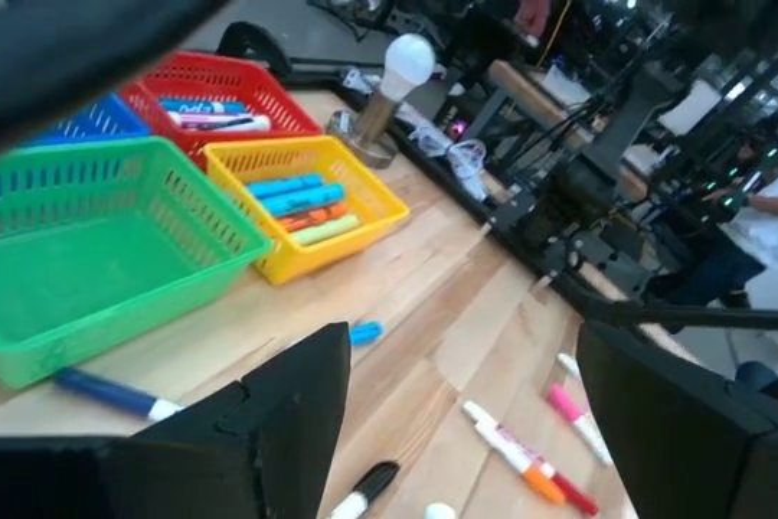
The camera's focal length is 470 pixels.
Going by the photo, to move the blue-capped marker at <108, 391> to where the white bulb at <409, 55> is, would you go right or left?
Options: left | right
right
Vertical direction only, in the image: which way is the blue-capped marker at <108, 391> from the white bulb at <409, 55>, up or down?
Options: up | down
down
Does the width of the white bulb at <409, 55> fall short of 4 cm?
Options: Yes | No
No
